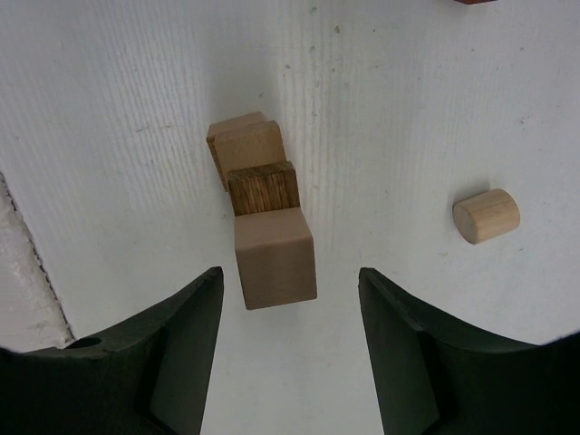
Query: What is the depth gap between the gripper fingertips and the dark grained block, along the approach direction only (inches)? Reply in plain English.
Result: Ignoring sideways offset, the dark grained block is ahead of the fingertips along the approach axis by 1.1 inches.
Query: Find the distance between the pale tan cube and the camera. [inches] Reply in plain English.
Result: Measured from the camera, the pale tan cube is 5.3 inches away.
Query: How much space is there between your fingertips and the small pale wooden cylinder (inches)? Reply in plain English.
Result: The small pale wooden cylinder sits 5.6 inches from the gripper's fingertips.
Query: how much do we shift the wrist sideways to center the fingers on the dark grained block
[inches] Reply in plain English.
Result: The lateral offset of the dark grained block from the gripper fingertips is 0.5 inches to the left.
